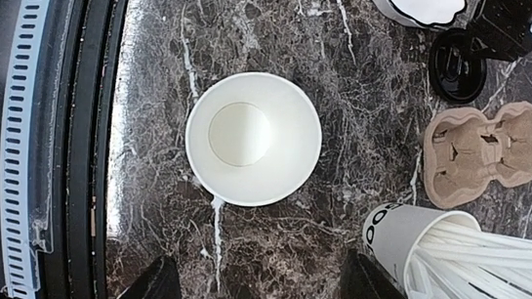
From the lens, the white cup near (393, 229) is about 271 millimeters away.
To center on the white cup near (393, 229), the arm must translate right.
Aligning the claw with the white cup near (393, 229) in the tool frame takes 119 millimeters right and 133 millimeters down.
